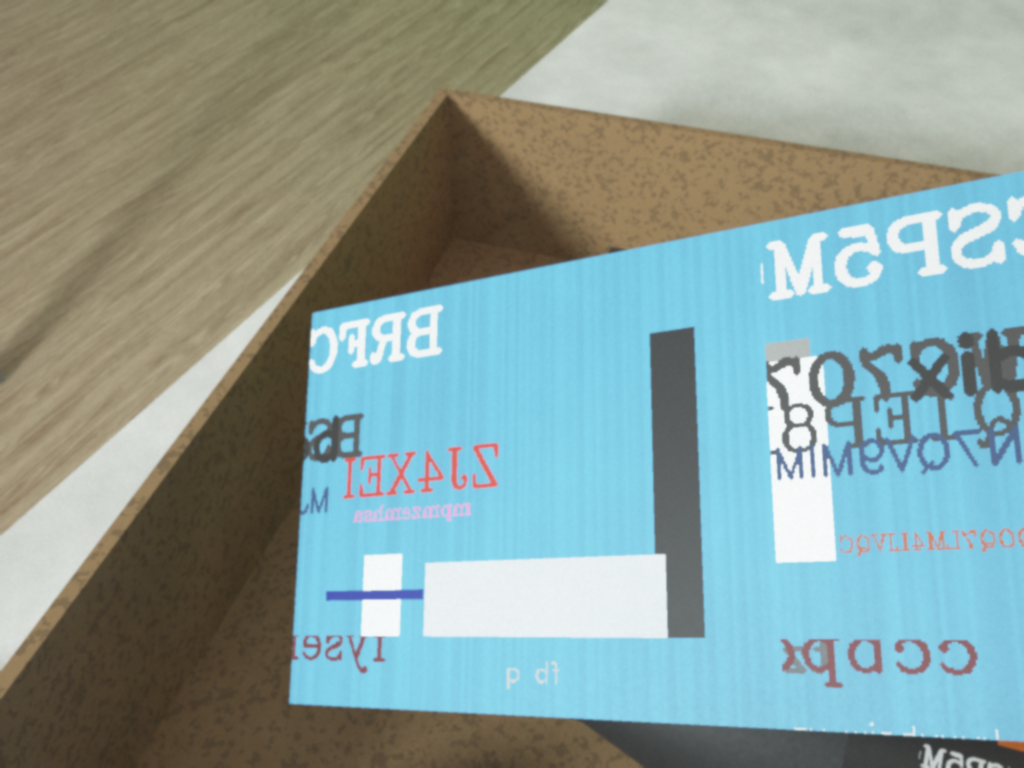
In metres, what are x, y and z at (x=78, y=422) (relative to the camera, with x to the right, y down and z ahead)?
(-0.668, 0.059, 1.584)

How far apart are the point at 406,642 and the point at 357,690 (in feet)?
0.051

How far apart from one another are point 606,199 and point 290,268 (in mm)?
1508

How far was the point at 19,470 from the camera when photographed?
151.2 centimetres

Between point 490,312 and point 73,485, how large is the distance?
221 millimetres

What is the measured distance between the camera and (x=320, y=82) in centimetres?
238.2

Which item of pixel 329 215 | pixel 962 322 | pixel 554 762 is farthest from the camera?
pixel 329 215

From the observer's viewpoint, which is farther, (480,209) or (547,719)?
(480,209)

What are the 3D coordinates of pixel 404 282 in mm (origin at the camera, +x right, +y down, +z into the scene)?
(-44, -41, 420)

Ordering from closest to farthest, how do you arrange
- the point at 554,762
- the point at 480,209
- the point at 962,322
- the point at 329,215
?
1. the point at 962,322
2. the point at 554,762
3. the point at 480,209
4. the point at 329,215

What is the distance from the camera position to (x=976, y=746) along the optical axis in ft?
0.763

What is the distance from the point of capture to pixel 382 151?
2.163 meters

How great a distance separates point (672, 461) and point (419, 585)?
60 mm

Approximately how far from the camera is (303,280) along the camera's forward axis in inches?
13.07

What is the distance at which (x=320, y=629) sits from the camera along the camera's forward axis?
22.0cm

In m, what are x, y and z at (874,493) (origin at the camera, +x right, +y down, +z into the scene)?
(0.059, 0.018, 0.167)

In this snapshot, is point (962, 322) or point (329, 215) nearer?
point (962, 322)

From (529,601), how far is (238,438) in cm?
14.3

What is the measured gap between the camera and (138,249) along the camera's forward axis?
1909 mm

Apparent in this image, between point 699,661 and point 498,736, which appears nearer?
point 699,661

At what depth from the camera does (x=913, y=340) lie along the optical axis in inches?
6.66

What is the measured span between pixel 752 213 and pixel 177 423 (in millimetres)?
241

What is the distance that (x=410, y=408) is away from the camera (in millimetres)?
220
